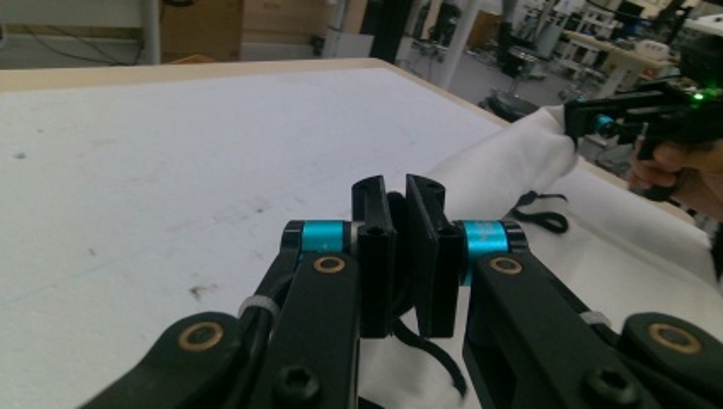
How far from the camera would you say the spot at (348, 65) is? 0.591 m
How far from the camera would you say the spot at (53, 351) is? 0.147 m
How far from the camera would you say the spot at (214, 103) is? 0.358 m
How far from the camera would you say the spot at (242, 67) is? 0.460 m
How far from the camera would you say the spot at (273, 198) is? 0.265 m
How far from the camera would you say the spot at (635, 26) is? 2.842 m
